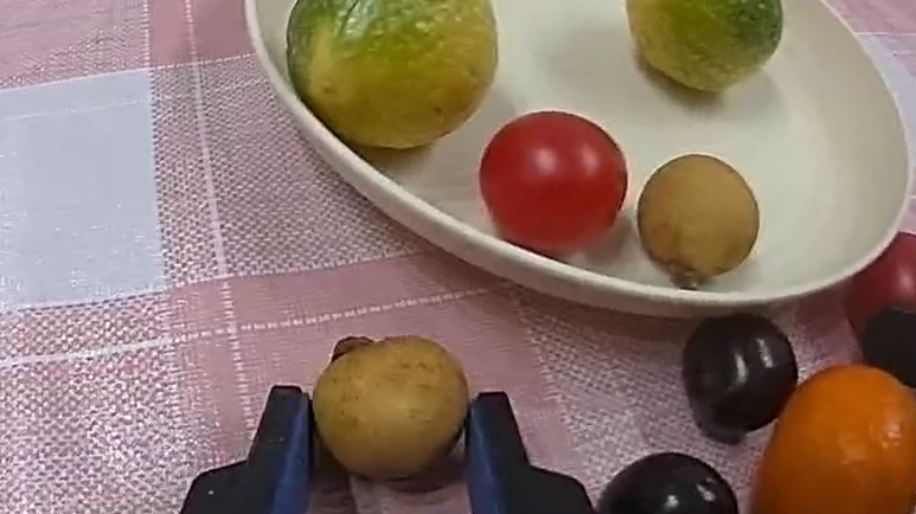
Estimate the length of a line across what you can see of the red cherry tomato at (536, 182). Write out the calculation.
Actual size: about 3.1 cm
Edges: (480, 182), (627, 182)
Apparent size = 627 - 480 = 147 px
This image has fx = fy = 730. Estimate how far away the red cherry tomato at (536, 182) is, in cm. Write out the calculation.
Distance = focal length * actual size / apparent size = 730 * 3.1 / 147 = 15.4 cm
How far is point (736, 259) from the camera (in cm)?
14.6
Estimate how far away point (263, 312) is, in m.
0.148
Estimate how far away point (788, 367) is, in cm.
12.7
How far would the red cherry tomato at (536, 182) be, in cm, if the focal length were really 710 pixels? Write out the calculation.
Distance = focal length * actual size / apparent size = 710 * 3.1 / 147 = 15.0 cm
